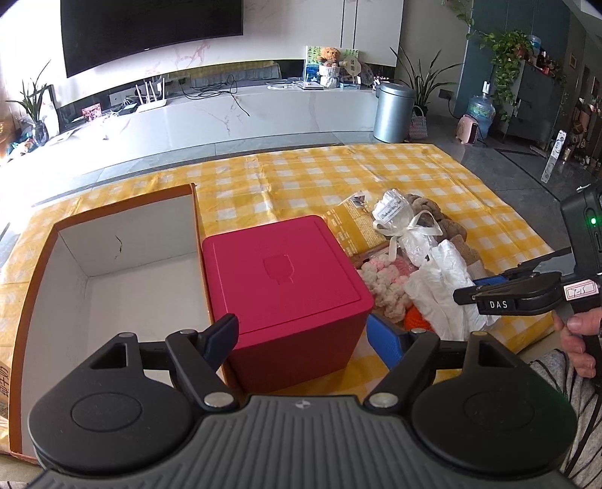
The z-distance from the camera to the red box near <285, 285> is 210 mm.
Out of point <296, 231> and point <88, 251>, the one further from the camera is point <88, 251>.
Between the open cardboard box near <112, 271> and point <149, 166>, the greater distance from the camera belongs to point <149, 166>.
